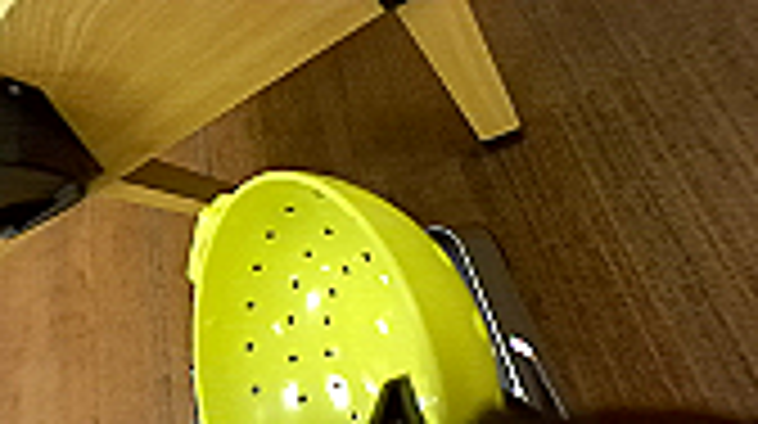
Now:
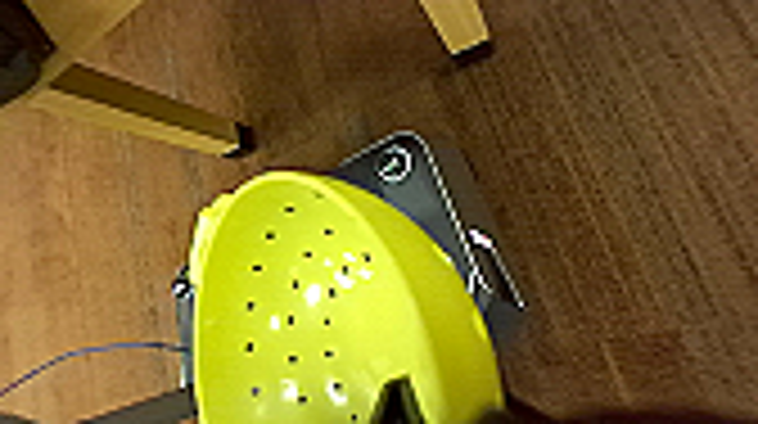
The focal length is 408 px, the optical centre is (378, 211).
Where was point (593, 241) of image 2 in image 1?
[637, 340]
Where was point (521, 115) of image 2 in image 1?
[553, 201]
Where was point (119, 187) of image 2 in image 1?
[142, 248]
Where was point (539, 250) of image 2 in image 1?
[579, 348]
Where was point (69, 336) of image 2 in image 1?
[79, 398]
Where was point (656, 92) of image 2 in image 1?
[697, 187]
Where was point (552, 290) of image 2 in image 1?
[594, 393]
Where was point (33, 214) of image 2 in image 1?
[56, 269]
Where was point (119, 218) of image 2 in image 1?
[140, 280]
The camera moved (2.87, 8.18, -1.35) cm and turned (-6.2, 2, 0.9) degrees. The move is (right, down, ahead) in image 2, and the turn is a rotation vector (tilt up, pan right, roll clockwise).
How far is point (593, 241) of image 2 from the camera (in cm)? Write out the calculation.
Match in image 1: (637, 340)
Lens distortion: small
With the camera's turn undone = (637, 340) rotated by (6.2, -2, -0.9) degrees = (612, 287)
Shift in y = 287 - 241 = 46 px
Pixels from centre = 287 - 211 = 76 px
Depth = (focal length * move down - pixels from centre * move ahead) / shift = (408 * 8.18 - 76 * (-1.35)) / 46 = (3337.44 - (-102.6)) / 46 = 3440.04 / 46 = 74.8 cm
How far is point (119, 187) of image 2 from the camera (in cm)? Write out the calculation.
Match in image 1: (142, 248)
Lens distortion: small
With the camera's turn undone = (142, 248) rotated by (6.2, -2, -0.9) degrees = (124, 208)
Shift in y = 208 - 187 = 21 px
Pixels from centre = 208 - 211 = -3 px
Depth = (focal length * move down - pixels from centre * move ahead) / shift = (408 * 8.18 - (-3) * (-1.35)) / 21 = (3337.44 - 4.05) / 21 = 3333.39 / 21 = 158.7 cm
